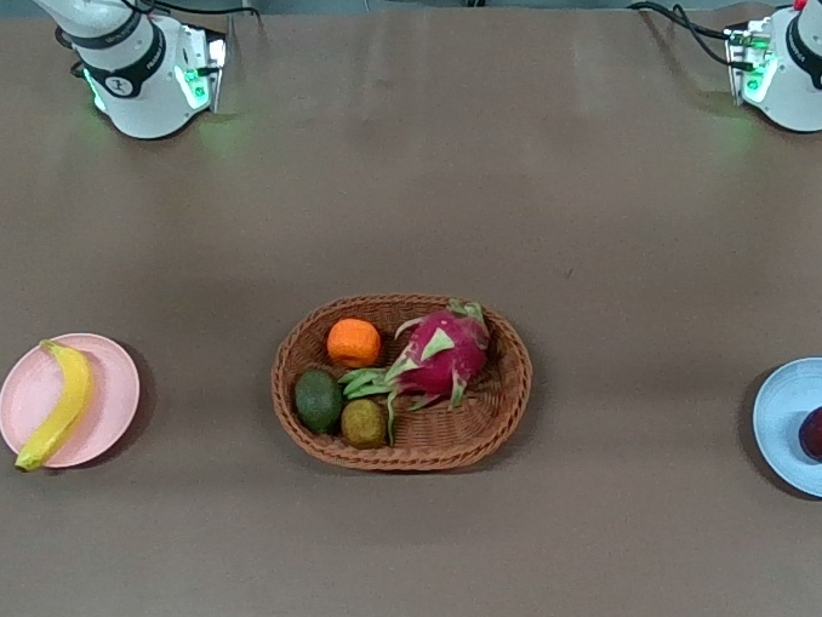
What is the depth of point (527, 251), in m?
1.210
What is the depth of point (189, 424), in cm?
112.4
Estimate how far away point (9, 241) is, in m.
1.228
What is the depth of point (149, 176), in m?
1.270
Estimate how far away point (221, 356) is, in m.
1.159
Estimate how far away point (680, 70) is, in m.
1.328
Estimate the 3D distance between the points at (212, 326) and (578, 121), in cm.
65.7
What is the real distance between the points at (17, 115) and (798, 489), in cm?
133.5
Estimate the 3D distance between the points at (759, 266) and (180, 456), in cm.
88.1
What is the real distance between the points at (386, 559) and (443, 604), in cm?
9.5
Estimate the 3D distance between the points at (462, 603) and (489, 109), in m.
0.769
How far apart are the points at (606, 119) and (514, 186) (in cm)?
19.8
